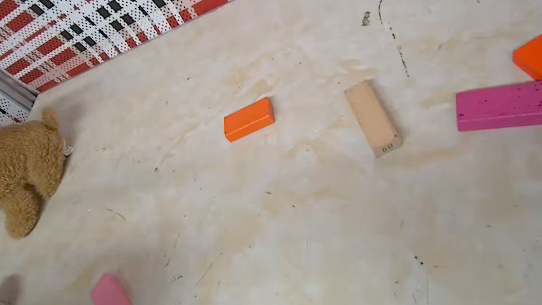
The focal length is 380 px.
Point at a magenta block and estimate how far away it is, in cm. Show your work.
Position in the image: (511, 104)
Opposite edges: (501, 86), (505, 127)
Apparent size = sqrt((505 - 501)**2 + (127 - 86)**2) = 41 px
Actual size ~ 3.1 cm
Distance from the camera = focal length * actual size / apparent size = 380 * 3.1 / 41 = 28.7 cm
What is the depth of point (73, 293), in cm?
47.7
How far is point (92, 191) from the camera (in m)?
0.564
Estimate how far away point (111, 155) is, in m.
0.584
